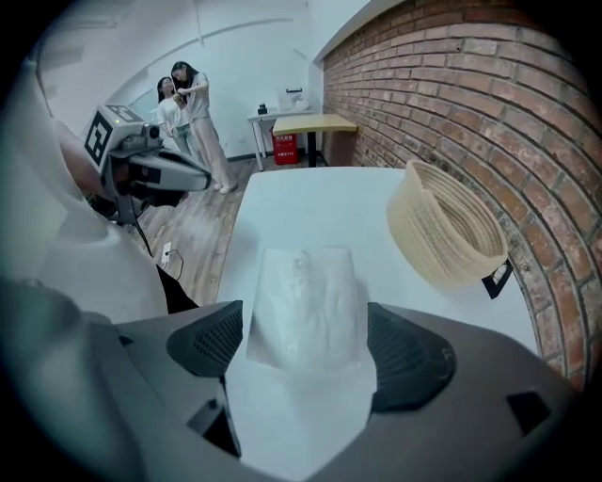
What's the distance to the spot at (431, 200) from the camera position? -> Around 12.5 cm.
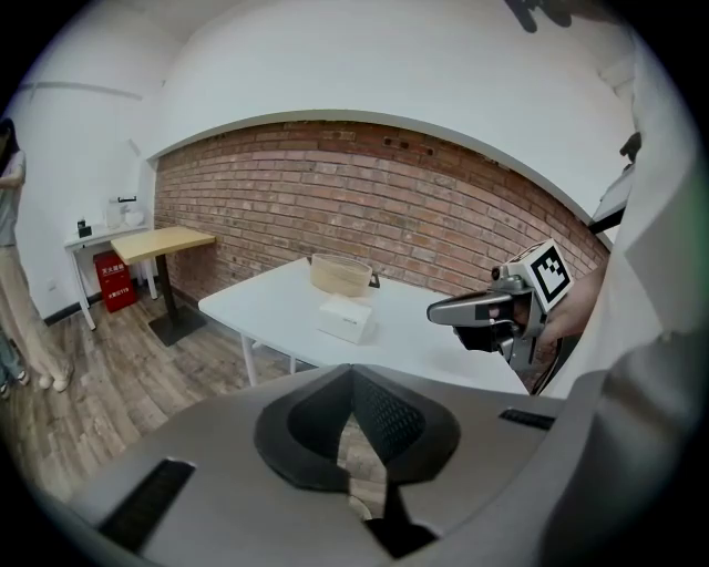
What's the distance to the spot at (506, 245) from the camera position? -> Around 65.3 cm.
